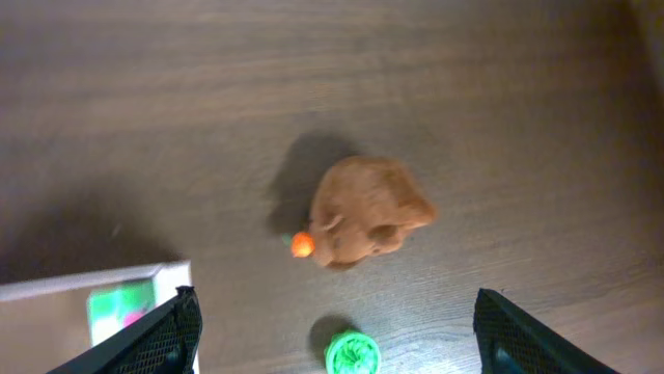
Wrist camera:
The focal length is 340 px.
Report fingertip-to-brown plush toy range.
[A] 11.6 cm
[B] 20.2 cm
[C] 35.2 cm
[B]
